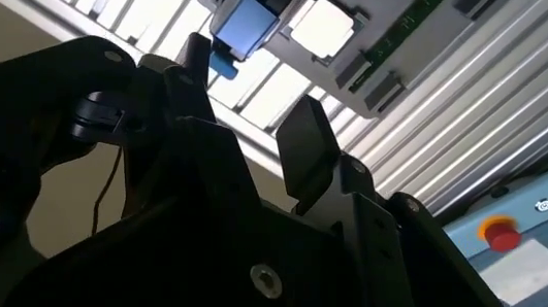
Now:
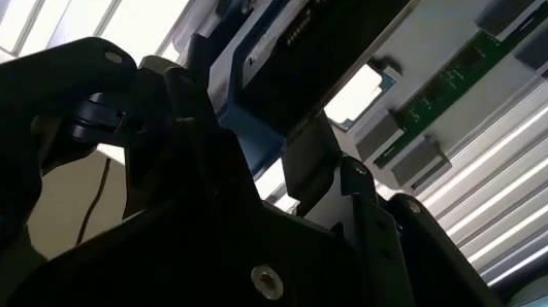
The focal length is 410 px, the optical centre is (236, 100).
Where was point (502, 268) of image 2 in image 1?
[455, 191]
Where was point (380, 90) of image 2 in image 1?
[352, 31]
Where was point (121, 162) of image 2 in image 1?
hidden
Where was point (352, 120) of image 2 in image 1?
[331, 56]
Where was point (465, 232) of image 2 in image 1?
[426, 157]
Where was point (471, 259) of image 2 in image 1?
[432, 182]
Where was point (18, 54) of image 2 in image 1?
[74, 6]
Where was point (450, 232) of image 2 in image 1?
[414, 158]
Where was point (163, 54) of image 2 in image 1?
[187, 6]
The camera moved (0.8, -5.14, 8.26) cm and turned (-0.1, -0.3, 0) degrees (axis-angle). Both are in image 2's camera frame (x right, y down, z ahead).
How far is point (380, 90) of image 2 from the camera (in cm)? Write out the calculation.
In image 1: (352, 31)
Lens distortion: small
Without the rotation = (352, 31) rotated by (0.1, 0.3, 0) degrees = (354, 30)
Parallax in y = 30 - 90 = -60 px
Pixels from centre = 30 - 100 = -70 px
Depth = (focal length * move down - pixels from centre * move ahead) / parallax = (410 * (-5.14) - (-70) * 8.26) / (-60) = (-2107.4 - (-578.2)) / (-60) = -1529.2 / (-60) = 25.5 cm
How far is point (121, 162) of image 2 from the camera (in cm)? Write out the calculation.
In image 1: hidden, so can't triangulate
Depth by eye: about 31.4 cm
